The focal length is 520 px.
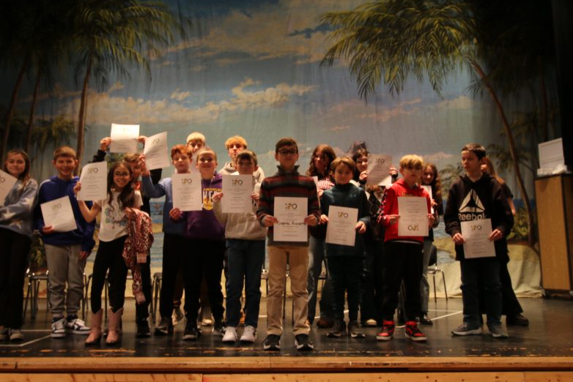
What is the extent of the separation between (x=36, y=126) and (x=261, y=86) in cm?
337

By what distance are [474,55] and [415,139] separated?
1.50m

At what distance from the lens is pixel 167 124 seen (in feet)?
24.4

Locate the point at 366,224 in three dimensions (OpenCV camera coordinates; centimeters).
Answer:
(53, 22, 347)

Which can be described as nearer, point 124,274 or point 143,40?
point 124,274

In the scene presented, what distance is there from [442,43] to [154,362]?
655 centimetres

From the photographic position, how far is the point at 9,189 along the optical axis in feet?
10.9

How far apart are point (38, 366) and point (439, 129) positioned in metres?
6.32

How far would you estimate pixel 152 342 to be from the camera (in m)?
3.16

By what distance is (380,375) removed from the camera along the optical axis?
2552mm

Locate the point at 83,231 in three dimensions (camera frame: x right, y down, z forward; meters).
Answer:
(-1.47, 0.29, 3.65)

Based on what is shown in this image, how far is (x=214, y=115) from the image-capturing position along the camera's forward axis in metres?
7.47

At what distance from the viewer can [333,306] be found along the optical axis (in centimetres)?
367

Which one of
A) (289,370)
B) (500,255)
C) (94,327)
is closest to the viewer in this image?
(289,370)

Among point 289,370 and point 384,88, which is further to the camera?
point 384,88

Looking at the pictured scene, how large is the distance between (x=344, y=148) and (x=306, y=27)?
1889 mm

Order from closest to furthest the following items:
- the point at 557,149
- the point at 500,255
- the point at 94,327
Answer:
the point at 94,327 < the point at 500,255 < the point at 557,149

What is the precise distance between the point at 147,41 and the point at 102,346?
220 inches

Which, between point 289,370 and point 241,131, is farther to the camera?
point 241,131

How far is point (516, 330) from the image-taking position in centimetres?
380

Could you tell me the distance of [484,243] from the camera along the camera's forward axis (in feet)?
11.3

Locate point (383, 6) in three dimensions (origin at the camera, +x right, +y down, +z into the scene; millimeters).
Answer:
(1403, -2685, 7548)

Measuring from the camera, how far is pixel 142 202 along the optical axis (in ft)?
12.3
